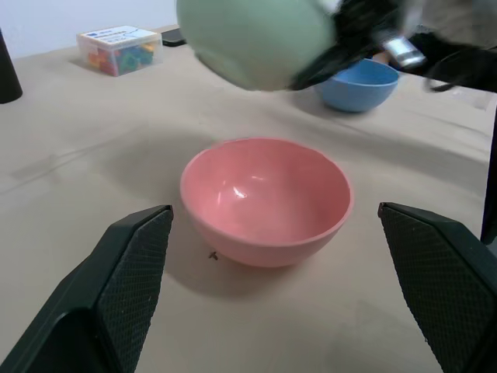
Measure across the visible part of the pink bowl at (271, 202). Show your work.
Real span ≈ 12.4 cm
Opposite edges: (182, 202), (352, 202)
Apparent span = 352 − 182 = 170 px
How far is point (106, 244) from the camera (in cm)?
7.0
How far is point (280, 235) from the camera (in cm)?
27.0
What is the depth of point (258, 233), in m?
0.274
